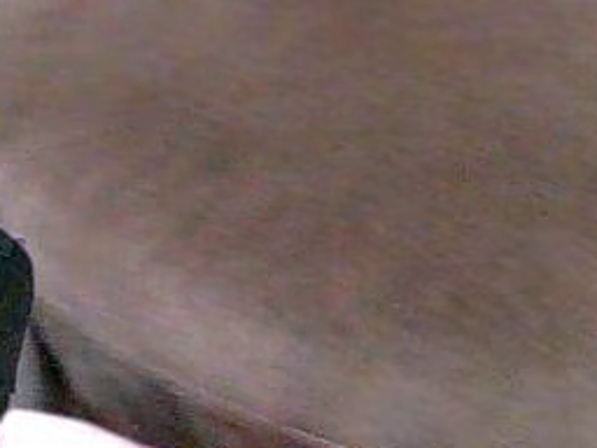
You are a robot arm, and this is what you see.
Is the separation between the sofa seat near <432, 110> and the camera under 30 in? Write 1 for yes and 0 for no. 1
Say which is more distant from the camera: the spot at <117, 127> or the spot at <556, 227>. The spot at <117, 127>.
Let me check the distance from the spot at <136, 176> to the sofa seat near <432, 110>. 5.7 in.
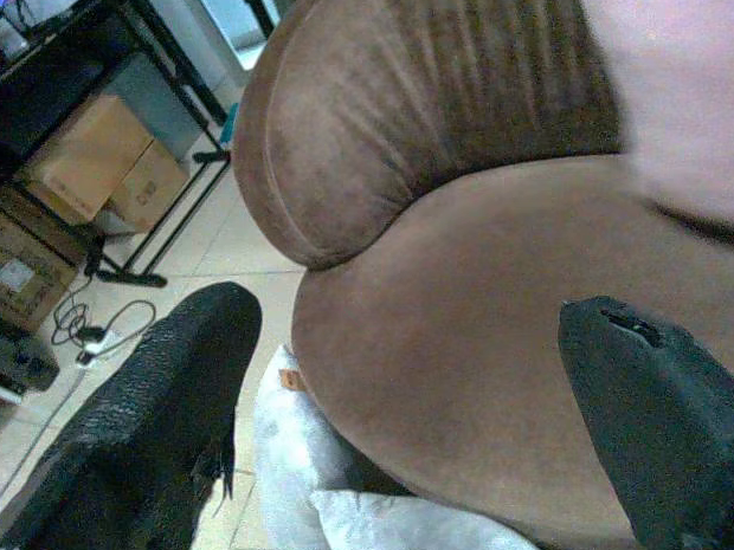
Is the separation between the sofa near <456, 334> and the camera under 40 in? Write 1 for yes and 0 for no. 1
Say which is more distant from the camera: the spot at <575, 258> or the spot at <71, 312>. The spot at <71, 312>.
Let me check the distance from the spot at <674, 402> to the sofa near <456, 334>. 20.0 in.
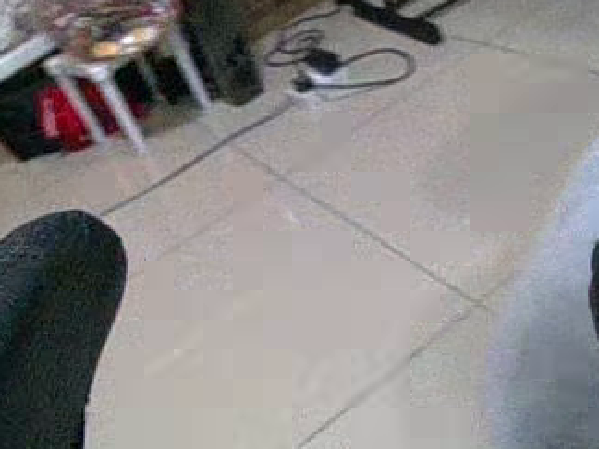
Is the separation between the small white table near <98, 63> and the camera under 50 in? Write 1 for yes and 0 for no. 0
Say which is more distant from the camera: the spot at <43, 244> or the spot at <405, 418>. The spot at <405, 418>.
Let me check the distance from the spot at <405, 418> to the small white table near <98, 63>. 42.6 in.
